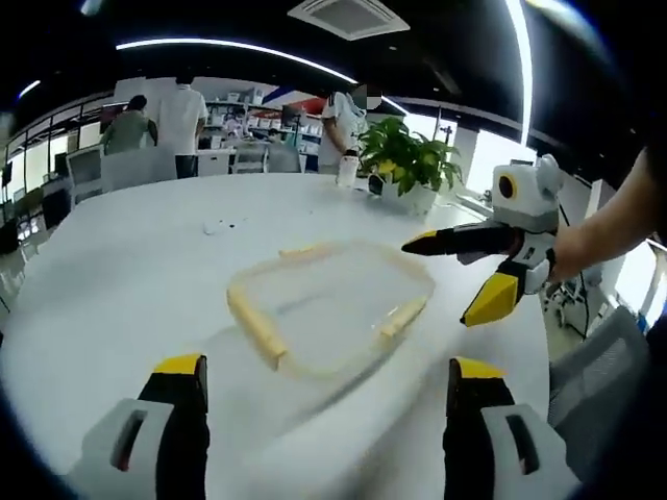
Need to know the nearer one: pixel <346, 321> or pixel <334, 104>.
[1] pixel <346, 321> [2] pixel <334, 104>
-> [1]
In this image, which is closer: pixel <239, 192> or pixel <236, 78>?
[1] pixel <239, 192> [2] pixel <236, 78>
-> [1]
Of the two, pixel <423, 164> and pixel <465, 126>, which one is farther back?
[1] pixel <465, 126> [2] pixel <423, 164>
-> [1]
